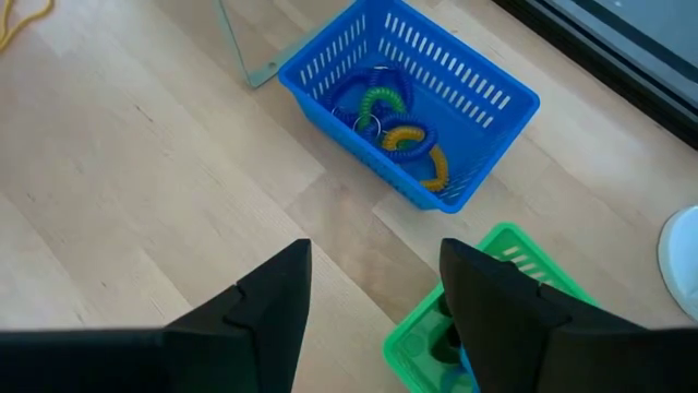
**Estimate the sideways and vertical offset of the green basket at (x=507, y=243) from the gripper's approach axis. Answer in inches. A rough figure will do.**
right: 4 in; down: 2 in

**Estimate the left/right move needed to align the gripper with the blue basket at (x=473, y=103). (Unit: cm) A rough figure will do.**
right: 9 cm

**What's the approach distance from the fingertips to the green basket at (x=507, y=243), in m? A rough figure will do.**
about 0.10 m

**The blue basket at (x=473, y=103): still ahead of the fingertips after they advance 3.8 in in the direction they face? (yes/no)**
yes

